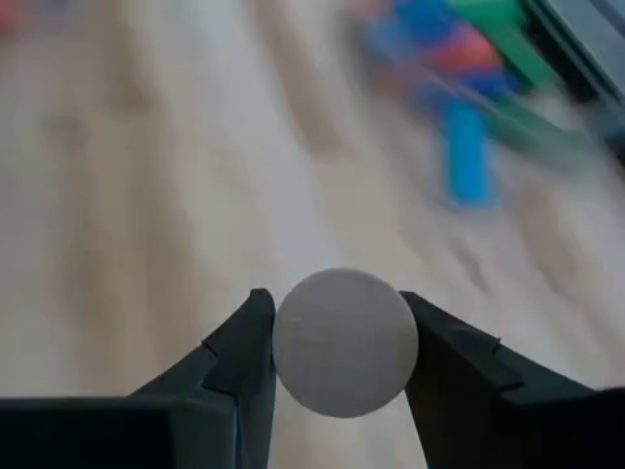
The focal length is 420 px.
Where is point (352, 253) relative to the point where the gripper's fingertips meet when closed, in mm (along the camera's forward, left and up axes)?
(171, -19, 6)

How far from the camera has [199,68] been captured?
346 millimetres

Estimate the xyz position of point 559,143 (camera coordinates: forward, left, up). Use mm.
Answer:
(319, -184, 68)

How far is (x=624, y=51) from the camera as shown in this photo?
1.140 feet

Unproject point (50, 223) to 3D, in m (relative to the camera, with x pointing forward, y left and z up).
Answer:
(0.281, 0.179, 0.008)

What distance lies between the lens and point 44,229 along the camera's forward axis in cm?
27.9

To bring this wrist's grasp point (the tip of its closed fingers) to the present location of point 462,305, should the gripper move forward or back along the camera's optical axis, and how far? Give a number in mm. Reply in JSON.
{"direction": "forward", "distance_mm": 159}

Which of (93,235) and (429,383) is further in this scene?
(93,235)

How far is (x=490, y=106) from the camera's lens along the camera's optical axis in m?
0.32

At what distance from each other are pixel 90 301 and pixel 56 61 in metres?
0.22

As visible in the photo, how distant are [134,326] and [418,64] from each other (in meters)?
0.27

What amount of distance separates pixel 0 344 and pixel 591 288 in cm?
37.1

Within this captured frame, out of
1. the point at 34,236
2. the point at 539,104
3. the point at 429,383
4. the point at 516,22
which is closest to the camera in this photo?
the point at 429,383

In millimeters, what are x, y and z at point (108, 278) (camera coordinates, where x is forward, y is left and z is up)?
(267, 131, -28)

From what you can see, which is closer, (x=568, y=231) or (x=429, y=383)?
(x=429, y=383)

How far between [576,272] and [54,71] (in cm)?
42.2

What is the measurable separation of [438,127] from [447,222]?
82 millimetres

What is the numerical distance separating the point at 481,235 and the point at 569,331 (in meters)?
0.08

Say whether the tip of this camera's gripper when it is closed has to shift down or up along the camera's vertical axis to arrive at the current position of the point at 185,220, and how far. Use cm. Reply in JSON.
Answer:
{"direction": "up", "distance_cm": 2.8}

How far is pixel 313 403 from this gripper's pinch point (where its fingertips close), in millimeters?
30

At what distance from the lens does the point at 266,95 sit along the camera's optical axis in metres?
0.34

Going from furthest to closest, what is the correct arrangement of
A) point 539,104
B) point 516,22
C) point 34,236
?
point 516,22 > point 539,104 > point 34,236

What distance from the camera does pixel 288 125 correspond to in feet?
1.06

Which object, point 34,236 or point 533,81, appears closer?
point 34,236

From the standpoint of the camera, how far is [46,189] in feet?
0.96

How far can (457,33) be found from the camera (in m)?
0.33

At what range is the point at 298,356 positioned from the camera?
84 mm
